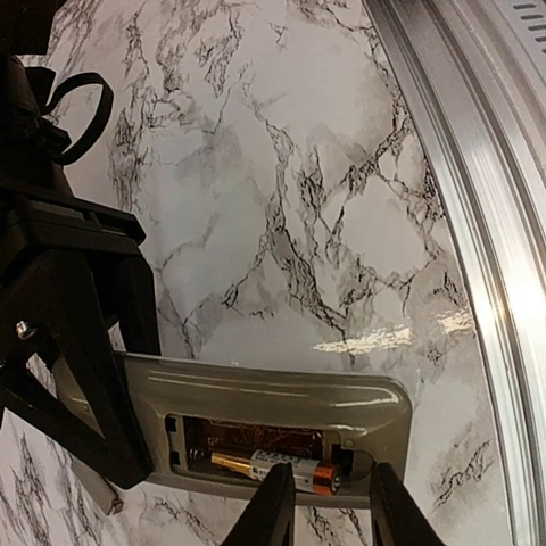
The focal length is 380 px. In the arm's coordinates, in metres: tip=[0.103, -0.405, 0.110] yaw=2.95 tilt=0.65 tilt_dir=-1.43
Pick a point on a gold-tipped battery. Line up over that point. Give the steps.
Gold-tipped battery: at (314, 477)
Where the gripper would land: (344, 465)
Error right in the image ≈ -0.009 m
Error up in the image ≈ -0.003 m
Image right, in the arm's axes = (cos(yaw), sin(yaw)) = (cos(2.95), sin(2.95)) = (-0.982, 0.190)
Image up, in the arm's axes = (-sin(yaw), cos(yaw)) = (-0.190, -0.982)
Move = error right × image right + error up × image up = -0.009 × (-0.982, 0.190) + (-0.003) × (-0.190, -0.982) = (0.009, 0.001) m
Target = tip + move = (0.103, -0.405) + (0.009, 0.001) = (0.112, -0.404) m
Distance to move = √(0.009² + 0.001²) = 0.009 m
Lined up already (within 0.02 m)? 0.009 < 0.02, so yes
